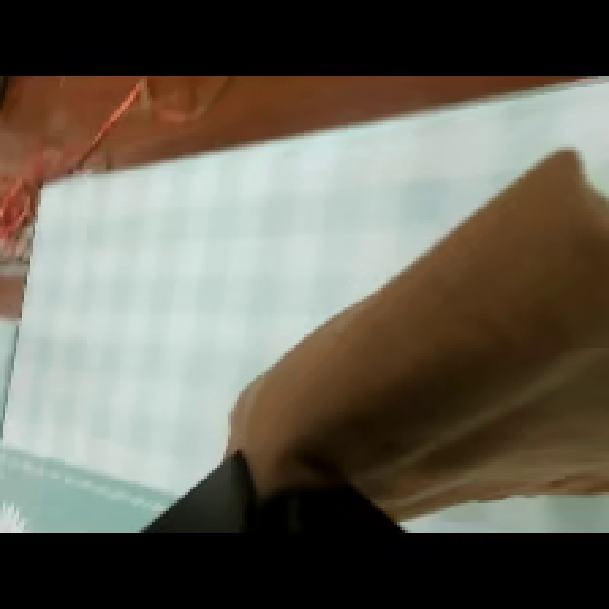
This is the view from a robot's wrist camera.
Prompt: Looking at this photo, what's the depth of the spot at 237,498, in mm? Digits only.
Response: 148

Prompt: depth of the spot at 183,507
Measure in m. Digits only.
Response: 0.141

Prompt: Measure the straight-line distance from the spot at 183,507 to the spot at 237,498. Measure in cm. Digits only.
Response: 1.4

